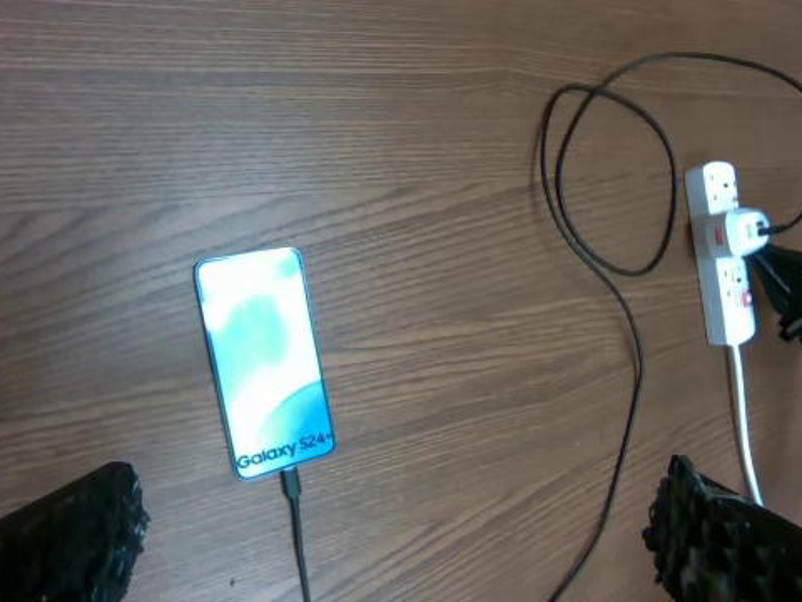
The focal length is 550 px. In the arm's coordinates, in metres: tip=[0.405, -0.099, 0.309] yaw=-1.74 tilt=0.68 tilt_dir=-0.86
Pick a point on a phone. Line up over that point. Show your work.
Phone: pixel (251, 283)
Spot straight below the gripper: (194, 368)
Error right in the image ≈ 0.035 m
Error up in the image ≈ 0.061 m
Image right, in the arm's axes = (cos(yaw), sin(yaw)) = (cos(-1.74), sin(-1.74)) = (-0.168, -0.986)
Image up, in the arm's axes = (-sin(yaw), cos(yaw)) = (0.986, -0.168)
Move = error right × image right + error up × image up = 0.035 × (-0.168, -0.986) + 0.061 × (0.986, -0.168) = (0.054, -0.045) m
Goal = tip + move = (0.405, -0.099) + (0.054, -0.045) = (0.459, -0.144) m
Length of the move = √(0.054² + (-0.045)²) = 0.070 m
Lined up to begin with (within 0.02 m)? 0.070 ≥ 0.02, so no
